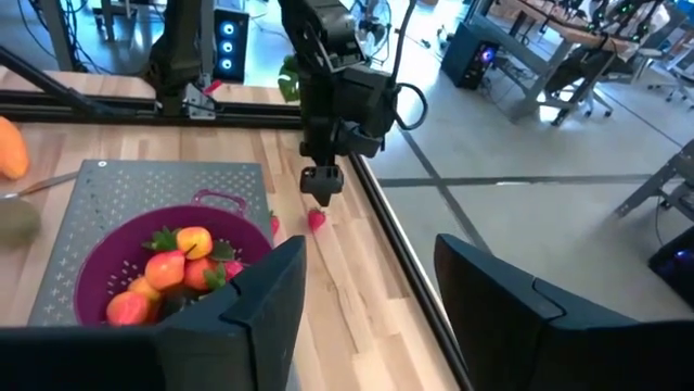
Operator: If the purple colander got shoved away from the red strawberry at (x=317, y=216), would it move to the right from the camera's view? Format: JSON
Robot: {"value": "no"}
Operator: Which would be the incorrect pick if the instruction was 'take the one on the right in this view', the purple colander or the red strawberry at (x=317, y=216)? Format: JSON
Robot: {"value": "the purple colander"}
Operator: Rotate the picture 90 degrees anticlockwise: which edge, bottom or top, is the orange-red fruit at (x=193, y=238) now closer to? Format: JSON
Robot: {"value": "bottom"}
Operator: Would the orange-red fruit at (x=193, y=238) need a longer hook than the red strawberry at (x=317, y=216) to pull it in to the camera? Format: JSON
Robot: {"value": "no"}
